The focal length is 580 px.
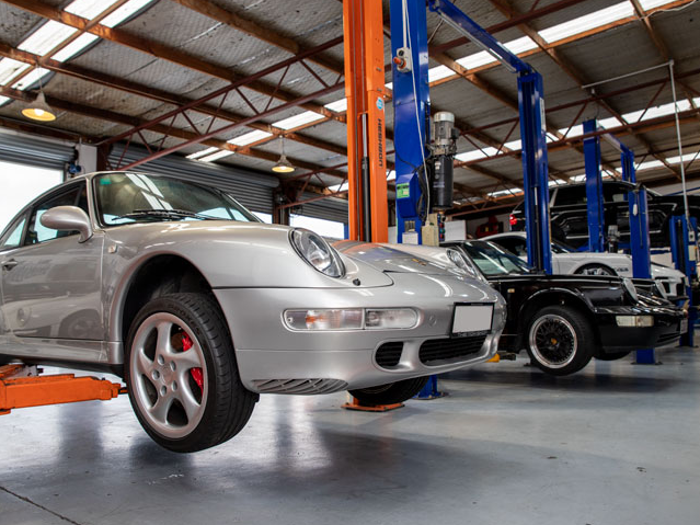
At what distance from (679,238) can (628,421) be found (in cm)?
650

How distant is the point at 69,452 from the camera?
2.71 meters

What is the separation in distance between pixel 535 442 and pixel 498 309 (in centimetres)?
77

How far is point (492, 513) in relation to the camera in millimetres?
1880

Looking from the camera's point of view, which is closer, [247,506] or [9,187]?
[247,506]

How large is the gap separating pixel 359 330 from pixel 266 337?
12.0 inches

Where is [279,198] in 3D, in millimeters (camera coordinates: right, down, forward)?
(-2036, -1838, 16679)

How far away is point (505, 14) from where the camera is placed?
26.5 feet

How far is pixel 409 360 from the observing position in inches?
81.4

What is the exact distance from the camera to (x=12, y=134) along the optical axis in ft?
37.0

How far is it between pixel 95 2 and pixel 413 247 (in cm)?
658

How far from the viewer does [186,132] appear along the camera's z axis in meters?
12.9

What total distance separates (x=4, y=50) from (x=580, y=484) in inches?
365

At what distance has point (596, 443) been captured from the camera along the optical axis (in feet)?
9.30

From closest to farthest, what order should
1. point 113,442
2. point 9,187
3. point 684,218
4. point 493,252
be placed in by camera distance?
point 113,442 → point 493,252 → point 684,218 → point 9,187

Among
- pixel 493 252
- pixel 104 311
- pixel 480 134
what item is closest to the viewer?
pixel 104 311

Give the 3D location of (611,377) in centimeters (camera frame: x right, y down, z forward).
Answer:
(235, 103, 533)

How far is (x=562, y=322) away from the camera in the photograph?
481 centimetres

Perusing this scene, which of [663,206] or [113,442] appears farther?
[663,206]

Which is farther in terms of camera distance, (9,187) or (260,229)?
(9,187)

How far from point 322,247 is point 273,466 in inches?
40.0

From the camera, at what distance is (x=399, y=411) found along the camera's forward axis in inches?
146

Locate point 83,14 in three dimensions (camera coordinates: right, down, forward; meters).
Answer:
(-3.56, -3.31, 7.58)
